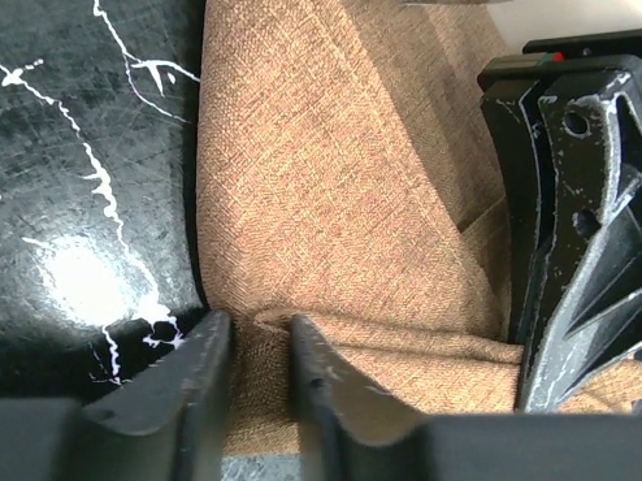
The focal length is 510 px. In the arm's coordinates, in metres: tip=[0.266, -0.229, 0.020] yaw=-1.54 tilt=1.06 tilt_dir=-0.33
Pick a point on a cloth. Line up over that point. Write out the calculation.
Cloth: pixel (351, 208)
Where the gripper would land: (264, 327)
Offset right in the picture ≈ 0.034 m
Offset up in the picture ≈ 0.039 m
Picture right, in the arm's axes = (cos(yaw), sin(yaw)) = (cos(-1.54), sin(-1.54)) = (0.031, -1.000)
Picture up, in the arm's axes = (-sin(yaw), cos(yaw)) = (1.000, 0.031)
Move = offset right × picture right + offset up × picture up = 0.034 × (0.031, -1.000) + 0.039 × (1.000, 0.031) = (0.040, -0.033) m
Goal = tip + move = (0.266, -0.229) + (0.040, -0.033) = (0.306, -0.262) m
Distance to move = √(0.040² + (-0.033)²) = 0.052 m
Lined up already (within 0.02 m)? 0.052 ≥ 0.02, so no
